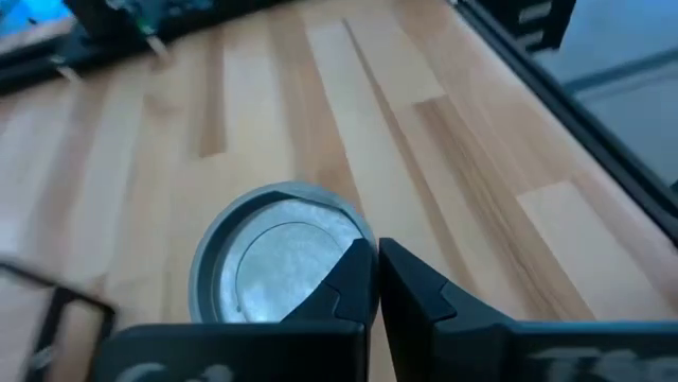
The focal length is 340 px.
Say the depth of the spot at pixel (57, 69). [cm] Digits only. 40.3
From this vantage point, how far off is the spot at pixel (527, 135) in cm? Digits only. 22.7
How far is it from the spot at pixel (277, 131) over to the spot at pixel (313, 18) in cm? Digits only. 17.1
